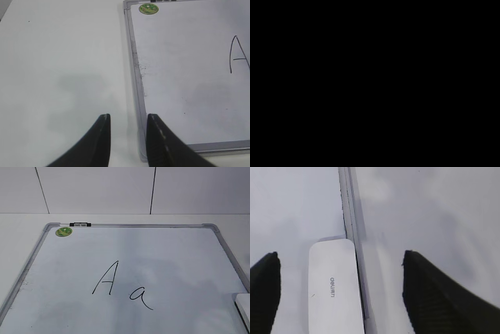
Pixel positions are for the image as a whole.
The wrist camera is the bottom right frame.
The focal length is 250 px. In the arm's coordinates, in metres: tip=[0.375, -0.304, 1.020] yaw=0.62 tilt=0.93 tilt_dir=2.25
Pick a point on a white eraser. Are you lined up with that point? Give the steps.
White eraser: at (334, 293)
Going straight down, the gripper lands at: (350, 315)
Offset right in the image ≈ -0.018 m
Offset up in the image ≈ 0.025 m
Image right, in the arm's axes = (cos(yaw), sin(yaw)) = (cos(0.62), sin(0.62)) = (0.814, 0.581)
Image up, in the arm's axes = (-sin(yaw), cos(yaw)) = (-0.581, 0.814)
Move = offset right × image right + offset up × image up = -0.018 × (0.814, 0.581) + 0.025 × (-0.581, 0.814) = (-0.029, 0.010) m
Target = tip + move = (0.375, -0.304) + (-0.029, 0.010) = (0.346, -0.294) m
Distance to move = √((-0.029)² + 0.010²) = 0.031 m
Lined up (within 0.02 m)? 0.031 ≥ 0.02, so no
